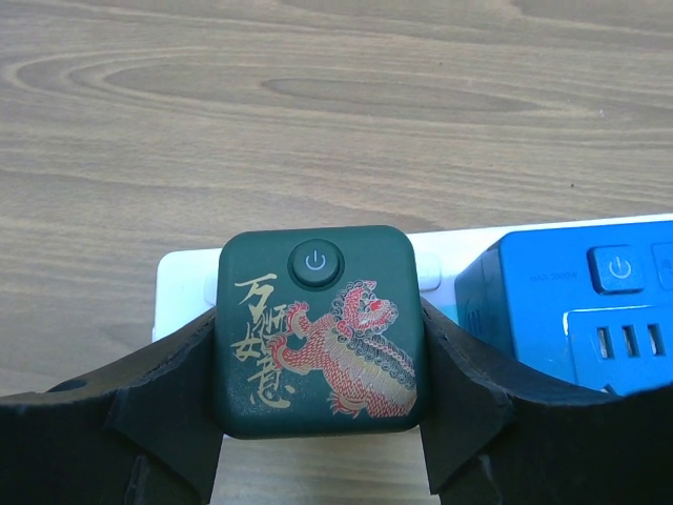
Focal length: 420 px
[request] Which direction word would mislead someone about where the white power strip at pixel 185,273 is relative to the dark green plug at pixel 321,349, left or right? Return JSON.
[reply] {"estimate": "right"}
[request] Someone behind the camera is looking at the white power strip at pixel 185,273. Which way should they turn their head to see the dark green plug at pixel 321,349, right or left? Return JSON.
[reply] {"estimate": "right"}
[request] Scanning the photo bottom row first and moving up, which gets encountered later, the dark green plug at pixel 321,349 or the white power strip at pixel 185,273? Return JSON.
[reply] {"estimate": "the white power strip"}
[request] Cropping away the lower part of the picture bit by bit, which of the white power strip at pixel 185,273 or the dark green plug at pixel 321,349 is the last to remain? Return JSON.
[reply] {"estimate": "the white power strip"}
